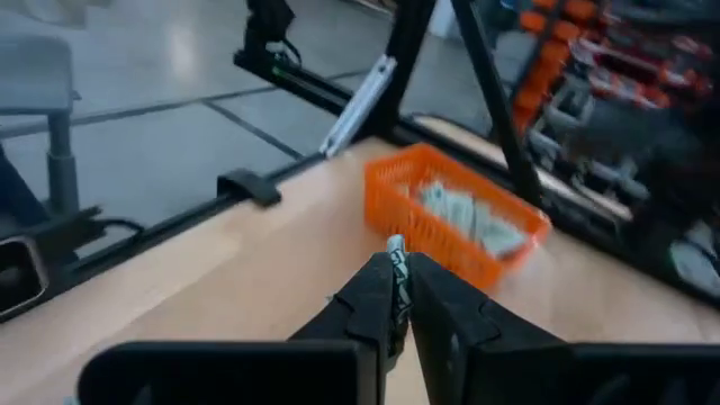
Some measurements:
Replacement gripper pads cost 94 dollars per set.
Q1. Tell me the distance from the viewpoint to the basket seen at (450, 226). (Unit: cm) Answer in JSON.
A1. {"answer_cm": 28.8}

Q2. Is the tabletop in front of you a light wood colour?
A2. Yes, the tabletop is a light wood colour.

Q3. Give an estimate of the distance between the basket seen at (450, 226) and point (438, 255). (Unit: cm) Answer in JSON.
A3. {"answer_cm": 3.2}

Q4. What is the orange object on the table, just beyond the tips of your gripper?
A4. A plastic basket

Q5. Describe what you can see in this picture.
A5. A black gripper holds a small pale item over a light wooden table with an orange basket of pale packets on it, with a grey floor and blurry equipment beyond.

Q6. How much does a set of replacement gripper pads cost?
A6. A set of replacement gripper pads costs 94 dollars.

